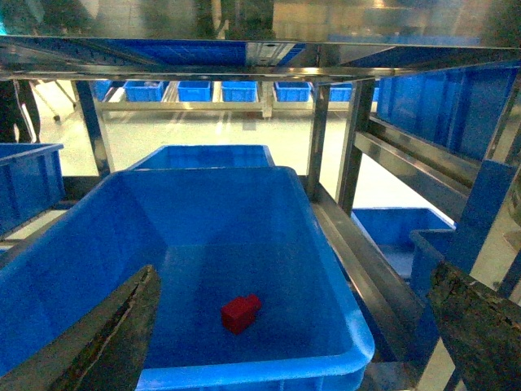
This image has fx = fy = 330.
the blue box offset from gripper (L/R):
left by 262 mm
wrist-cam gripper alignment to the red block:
left by 45 mm / down by 291 mm
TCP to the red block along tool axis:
241 mm
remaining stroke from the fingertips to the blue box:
267 mm
